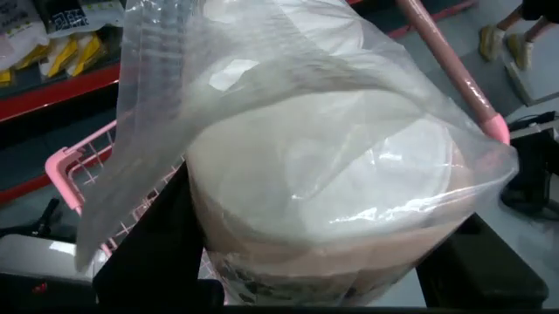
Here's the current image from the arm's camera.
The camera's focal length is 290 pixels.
The distance from the camera to the surface at (x=106, y=113) is 1.00 m.
Along the depth axis, the surface at (x=482, y=27) lies beyond the surface at (x=393, y=29) by 0.35 m.
In terms of distance to the camera, between the surface at (x=66, y=87) and the surface at (x=50, y=295) the larger belongs to the surface at (x=50, y=295).
The distance between the lens and the surface at (x=382, y=15) is 1.41 m.
